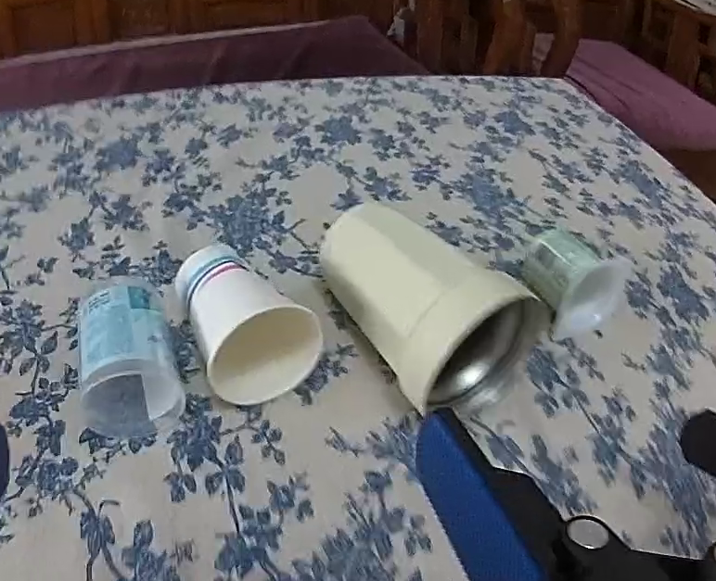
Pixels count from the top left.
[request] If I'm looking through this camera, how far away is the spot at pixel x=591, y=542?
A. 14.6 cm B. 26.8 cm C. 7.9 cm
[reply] C.
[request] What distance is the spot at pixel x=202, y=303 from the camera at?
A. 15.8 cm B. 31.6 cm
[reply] B.
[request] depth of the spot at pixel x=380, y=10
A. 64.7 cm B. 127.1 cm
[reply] B.
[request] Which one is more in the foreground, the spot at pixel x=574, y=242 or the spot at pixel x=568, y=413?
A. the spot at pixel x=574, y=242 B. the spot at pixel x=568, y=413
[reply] B.
